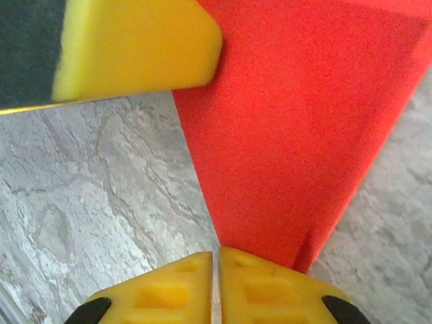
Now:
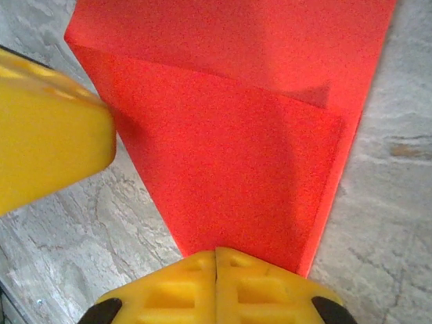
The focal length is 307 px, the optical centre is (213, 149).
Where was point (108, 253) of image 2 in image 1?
[104, 192]
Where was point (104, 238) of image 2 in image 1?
[102, 175]
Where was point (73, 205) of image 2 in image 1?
[68, 140]
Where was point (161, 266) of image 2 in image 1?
[170, 204]
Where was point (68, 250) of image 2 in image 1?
[52, 192]
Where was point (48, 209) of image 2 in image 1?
[35, 146]
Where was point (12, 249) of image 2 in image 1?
out of view
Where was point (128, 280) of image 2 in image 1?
[124, 223]
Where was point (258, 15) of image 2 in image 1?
out of view
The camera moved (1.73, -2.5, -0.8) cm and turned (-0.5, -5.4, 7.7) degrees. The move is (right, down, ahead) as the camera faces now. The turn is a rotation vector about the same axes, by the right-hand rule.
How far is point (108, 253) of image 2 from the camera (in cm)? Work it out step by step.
Match in image 1: (104, 192)
Lens distortion: small
Corrected for the turn = (104, 192) rotated by (0.5, 5.4, -7.7) degrees = (142, 200)
Parallax in y = 200 - 253 = -53 px
Pixels from centre = 200 - 149 = 51 px
Depth = (focal length * move down - pixels from centre * move ahead) / parallax = (307 * (-2.5) - 51 * (-0.8)) / (-53) = (-767.5 - (-40.8)) / (-53) = -726.7 / (-53) = 13.7 cm
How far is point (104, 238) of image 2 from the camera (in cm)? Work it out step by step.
Match in image 1: (102, 175)
Lens distortion: small
Corrected for the turn = (102, 175) rotated by (0.5, 5.4, -7.7) degrees = (138, 184)
Parallax in y = 184 - 238 = -54 px
Pixels from centre = 184 - 149 = 35 px
Depth = (focal length * move down - pixels from centre * move ahead) / parallax = (307 * (-2.5) - 35 * (-0.8)) / (-54) = (-767.5 - (-28)) / (-54) = -739.5 / (-54) = 13.7 cm
